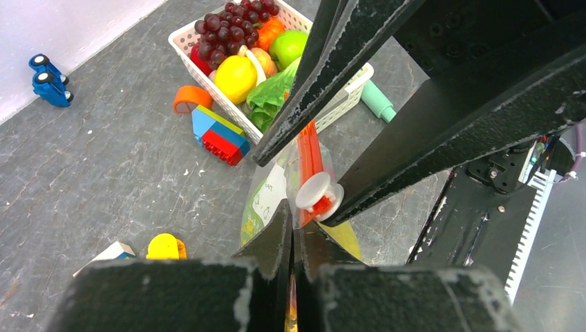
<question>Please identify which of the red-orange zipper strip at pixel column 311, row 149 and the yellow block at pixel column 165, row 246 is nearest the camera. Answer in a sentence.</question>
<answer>Of the yellow block at pixel column 165, row 246 and the red-orange zipper strip at pixel column 311, row 149, the one nearer the lens is the red-orange zipper strip.</answer>
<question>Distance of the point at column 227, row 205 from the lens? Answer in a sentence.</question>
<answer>From where the picture was taken, the point at column 227, row 205 is about 45.1 centimeters away.</answer>
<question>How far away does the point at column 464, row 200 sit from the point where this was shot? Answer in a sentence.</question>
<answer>The camera sees the point at column 464, row 200 at a depth of 44.3 centimeters.</answer>
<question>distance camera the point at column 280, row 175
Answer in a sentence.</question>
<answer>The depth at the point at column 280, row 175 is 16.5 centimeters.</answer>
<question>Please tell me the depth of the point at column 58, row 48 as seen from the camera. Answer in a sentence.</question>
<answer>The depth of the point at column 58, row 48 is 57.4 centimeters.</answer>
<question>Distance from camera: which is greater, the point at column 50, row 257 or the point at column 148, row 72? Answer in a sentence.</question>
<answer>As for the point at column 50, row 257 and the point at column 148, row 72, the farther away is the point at column 148, row 72.</answer>
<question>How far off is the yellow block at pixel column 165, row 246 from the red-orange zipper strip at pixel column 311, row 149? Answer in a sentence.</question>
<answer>In the real scene, the red-orange zipper strip at pixel column 311, row 149 and the yellow block at pixel column 165, row 246 are separated by 33.2 centimeters, point to point.</answer>
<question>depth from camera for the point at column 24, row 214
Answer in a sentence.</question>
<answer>Along the camera's viewing axis, the point at column 24, row 214 is 45.2 centimeters out.</answer>
